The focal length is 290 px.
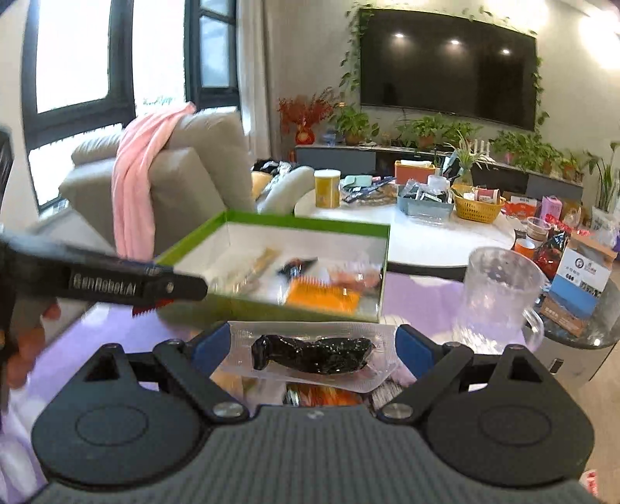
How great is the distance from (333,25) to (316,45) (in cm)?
25.5

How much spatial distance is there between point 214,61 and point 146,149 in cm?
188.2

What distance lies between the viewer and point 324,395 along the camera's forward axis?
0.242 meters

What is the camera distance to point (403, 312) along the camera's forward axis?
34.4 centimetres

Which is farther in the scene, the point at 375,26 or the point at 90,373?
the point at 375,26

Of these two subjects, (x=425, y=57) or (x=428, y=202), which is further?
(x=425, y=57)

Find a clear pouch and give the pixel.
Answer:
(310, 353)

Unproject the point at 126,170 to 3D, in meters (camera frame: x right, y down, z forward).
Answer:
(-0.382, -0.180, 0.480)

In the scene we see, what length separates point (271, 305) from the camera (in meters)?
0.263

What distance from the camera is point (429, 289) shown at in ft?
1.251

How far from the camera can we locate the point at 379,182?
102.8 centimetres

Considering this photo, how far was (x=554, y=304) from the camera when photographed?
0.523 meters

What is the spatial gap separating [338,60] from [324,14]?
501 millimetres

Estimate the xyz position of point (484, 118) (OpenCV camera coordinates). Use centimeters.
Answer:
(145.6, -118.4, 191.2)

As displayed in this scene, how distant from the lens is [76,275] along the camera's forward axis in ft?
0.304

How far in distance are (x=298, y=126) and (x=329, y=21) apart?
105.0cm

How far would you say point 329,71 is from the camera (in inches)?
83.71

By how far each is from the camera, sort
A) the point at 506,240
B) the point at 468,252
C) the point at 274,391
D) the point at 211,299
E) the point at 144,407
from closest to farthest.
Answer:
the point at 144,407, the point at 274,391, the point at 211,299, the point at 468,252, the point at 506,240
